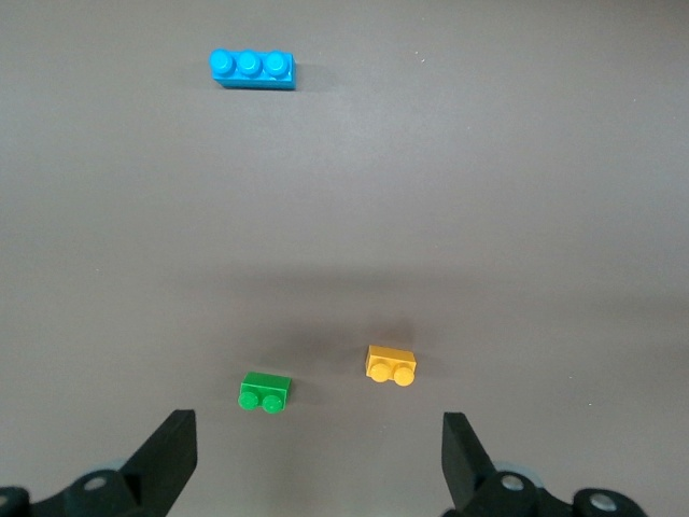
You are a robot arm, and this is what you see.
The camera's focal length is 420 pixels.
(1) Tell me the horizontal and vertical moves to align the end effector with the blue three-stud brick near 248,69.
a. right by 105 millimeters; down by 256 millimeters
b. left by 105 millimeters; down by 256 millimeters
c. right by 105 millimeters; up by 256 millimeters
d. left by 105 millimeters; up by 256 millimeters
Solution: d. left by 105 millimeters; up by 256 millimeters
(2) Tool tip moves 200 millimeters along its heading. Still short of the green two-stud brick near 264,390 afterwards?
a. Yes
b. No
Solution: a. Yes
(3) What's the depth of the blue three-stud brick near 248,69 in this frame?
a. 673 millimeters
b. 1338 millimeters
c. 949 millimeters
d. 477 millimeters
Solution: d. 477 millimeters
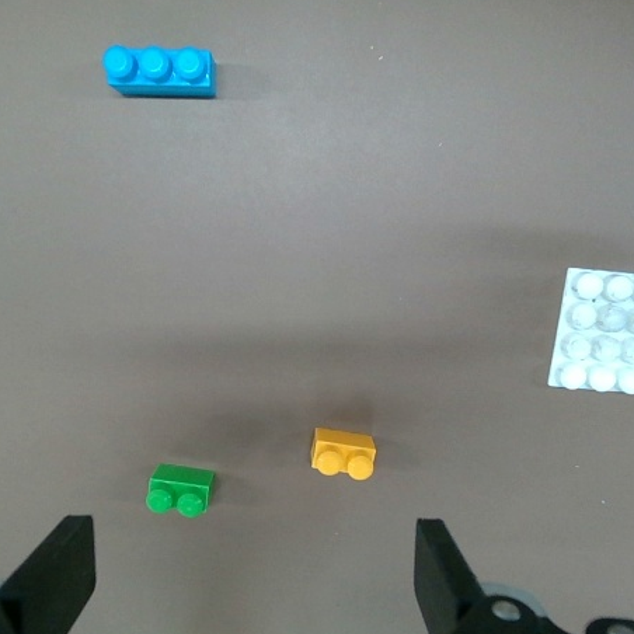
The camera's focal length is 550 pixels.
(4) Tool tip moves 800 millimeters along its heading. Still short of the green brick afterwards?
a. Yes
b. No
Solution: b. No
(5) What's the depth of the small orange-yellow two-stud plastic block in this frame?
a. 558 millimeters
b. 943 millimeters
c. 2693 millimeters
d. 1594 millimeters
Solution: a. 558 millimeters
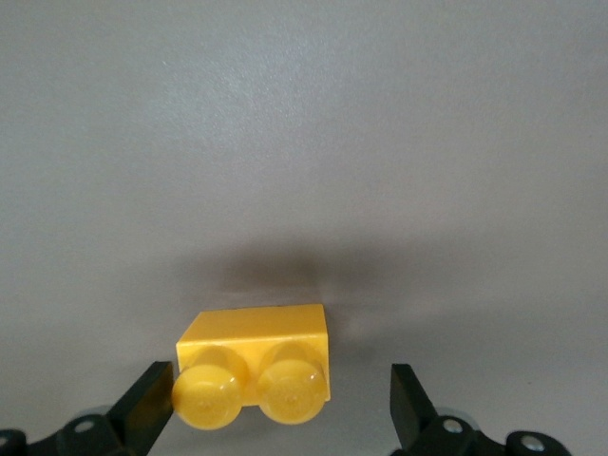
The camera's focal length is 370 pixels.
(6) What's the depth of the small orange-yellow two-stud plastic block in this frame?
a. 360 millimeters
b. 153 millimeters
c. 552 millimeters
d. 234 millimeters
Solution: b. 153 millimeters
